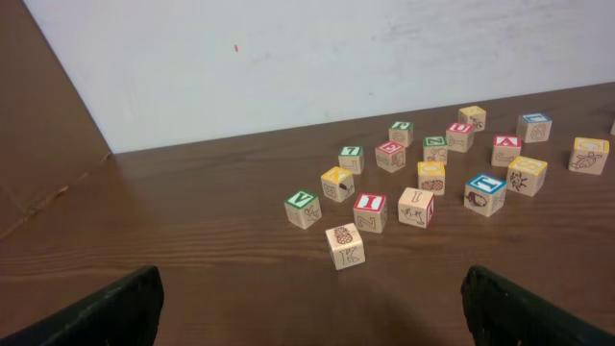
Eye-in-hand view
the tan cube at (347,250) left-right offset (centimetres): right 3.6
the tan cube at (347,250) distance along gripper axis (centimetres): 16.1
the block at (590,150) side-to-side offset (centimetres): right 31.3
distance from camera to the block at (590,150) (centimetres): 34.4
